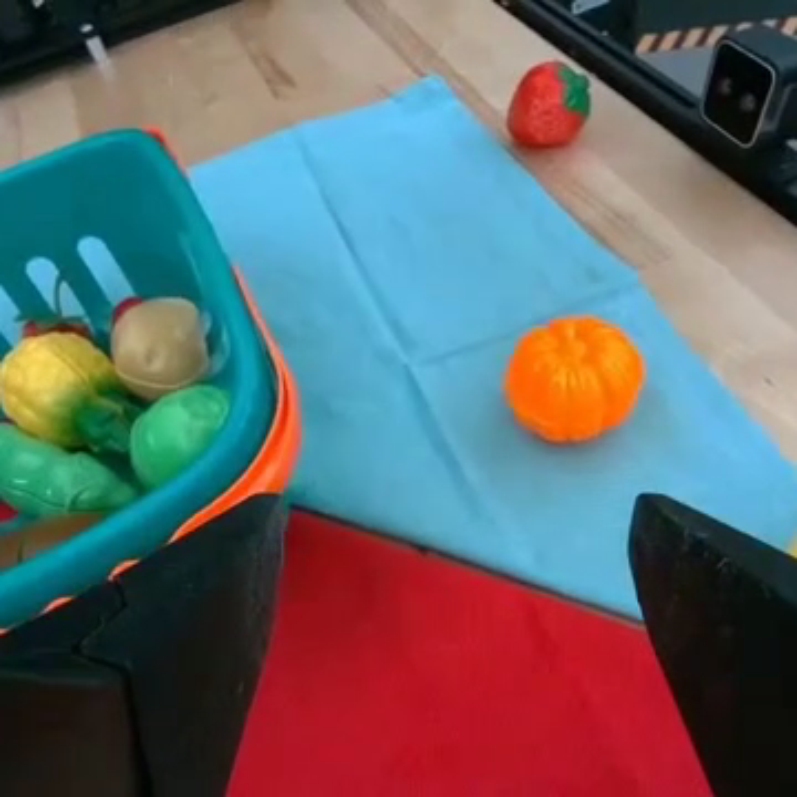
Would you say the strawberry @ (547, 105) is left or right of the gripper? right
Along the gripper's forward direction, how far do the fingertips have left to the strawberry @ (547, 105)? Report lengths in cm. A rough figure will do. 33 cm
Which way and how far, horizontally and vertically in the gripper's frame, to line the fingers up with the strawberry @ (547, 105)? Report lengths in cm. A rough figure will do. 7 cm right and 8 cm up
